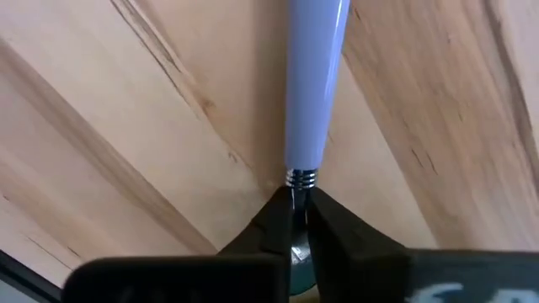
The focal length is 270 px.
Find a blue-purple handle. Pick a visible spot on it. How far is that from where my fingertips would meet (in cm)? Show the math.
Where the fingertips would meet: at (301, 198), depth ≈ 10.9 cm
Blue-purple handle: at (317, 23), depth ≈ 6.8 cm
Forward = object depth − fingertip depth = 6.8 − 10.9 = -4.1 cm
Right of the fingertips ≈ 0.0 cm
Down from the fingertips ≈ -5.1 cm
Total distance = √(forward² + right² + down²) = √((-4.1)² + 0.0² + (-5.1)²) = 6.5 cm
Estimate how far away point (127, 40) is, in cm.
8.1
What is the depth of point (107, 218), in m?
0.116
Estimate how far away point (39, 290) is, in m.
0.144
